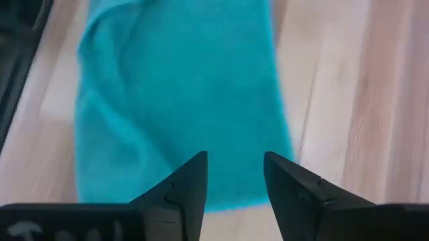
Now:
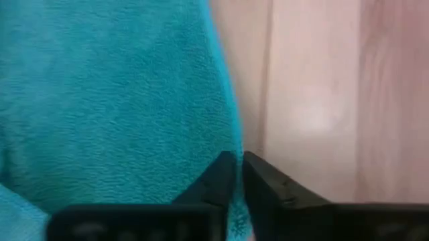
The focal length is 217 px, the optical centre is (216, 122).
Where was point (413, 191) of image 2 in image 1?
[365, 190]
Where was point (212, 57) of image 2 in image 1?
[283, 109]
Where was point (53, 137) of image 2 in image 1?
[183, 137]
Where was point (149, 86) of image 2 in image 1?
[246, 117]
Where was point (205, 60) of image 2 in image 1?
[279, 109]
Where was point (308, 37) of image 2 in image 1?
[329, 107]
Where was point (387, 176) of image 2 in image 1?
[356, 182]
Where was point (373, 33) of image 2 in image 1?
[359, 112]
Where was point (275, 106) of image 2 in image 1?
[310, 140]
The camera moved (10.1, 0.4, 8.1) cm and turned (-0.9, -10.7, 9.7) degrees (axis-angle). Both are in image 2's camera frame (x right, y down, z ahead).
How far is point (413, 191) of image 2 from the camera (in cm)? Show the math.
Same point in image 1: (365, 190)
Lens distortion: small
Without the rotation = (365, 190) rotated by (0.9, 10.7, -9.7) degrees = (445, 164)
Shift in x = 445 - 413 = 32 px
Pixels from centre = 445 - 216 = 229 px
Depth = (focal length × move right - pixels from centre × move ahead) / shift = (217 × 10.1 - 229 × 8.1) / 32 = (2191.7 - 1854.9) / 32 = 336.8 / 32 = 10.5 cm
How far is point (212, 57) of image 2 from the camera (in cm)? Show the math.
Same point in image 1: (283, 109)
Lens distortion: small
Without the rotation = (283, 109) rotated by (0.9, 10.7, -9.7) degrees = (327, 89)
Shift in x = 327 - 212 = 115 px
Pixels from centre = 327 - 216 = 111 px
Depth = (focal length × move right - pixels from centre × move ahead) / shift = (217 × 10.1 - 111 × 8.1) / 115 = (2191.7 - 899.1) / 115 = 1292.6 / 115 = 11.2 cm
